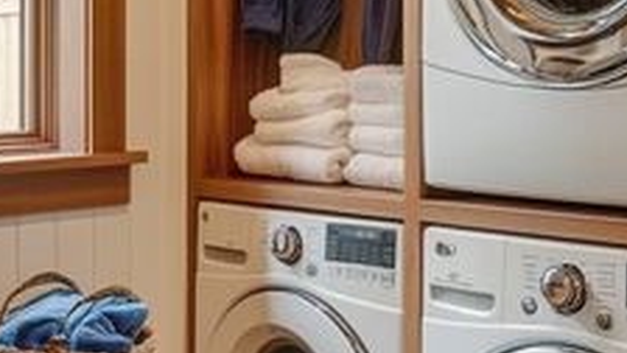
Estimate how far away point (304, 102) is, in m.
2.801
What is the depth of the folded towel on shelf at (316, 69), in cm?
289.5
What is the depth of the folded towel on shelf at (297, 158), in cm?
276.2
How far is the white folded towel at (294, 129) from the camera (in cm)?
276.0
